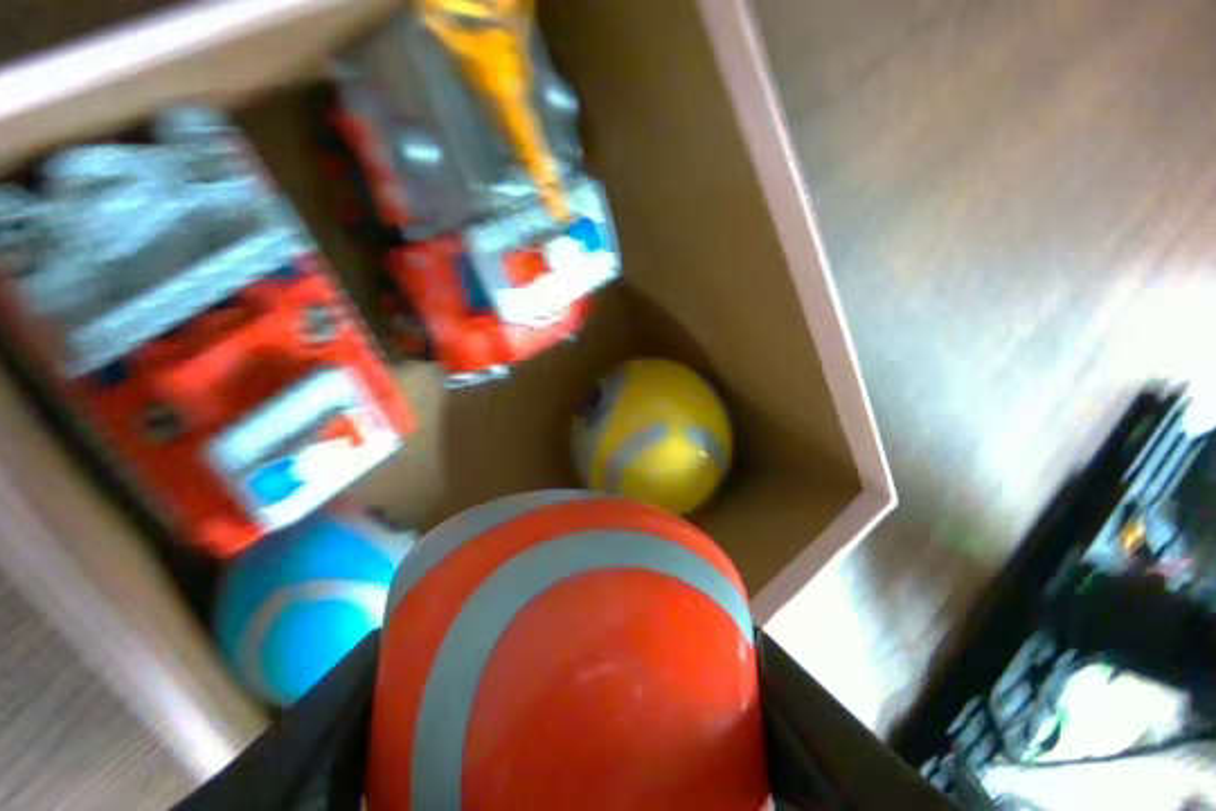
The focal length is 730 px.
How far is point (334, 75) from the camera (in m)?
0.188
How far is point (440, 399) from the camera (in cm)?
25.2
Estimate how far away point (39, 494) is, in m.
0.129
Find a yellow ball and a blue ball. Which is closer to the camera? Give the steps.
Yellow ball: pixel (651, 433), depth ≈ 23.5 cm
Blue ball: pixel (296, 627), depth ≈ 18.0 cm
Comparison: 18.0 < 23.5
Closer to the camera: blue ball
